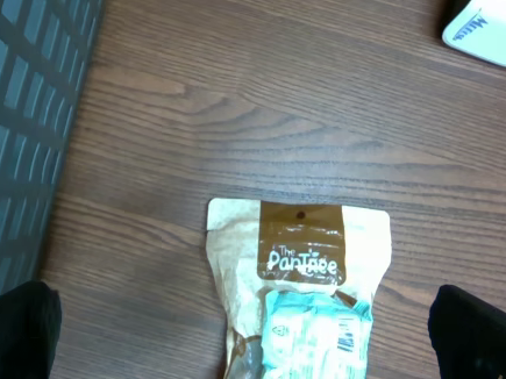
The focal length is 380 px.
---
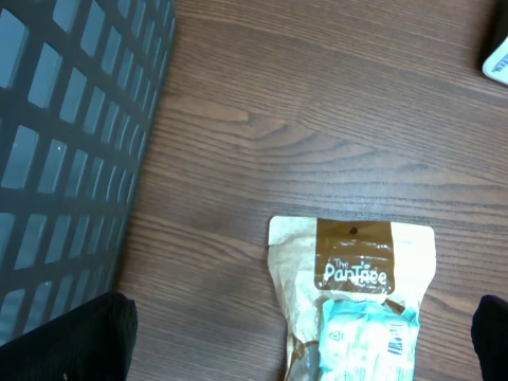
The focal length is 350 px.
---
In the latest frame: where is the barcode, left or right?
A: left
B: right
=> B
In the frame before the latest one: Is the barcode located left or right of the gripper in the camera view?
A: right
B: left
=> A
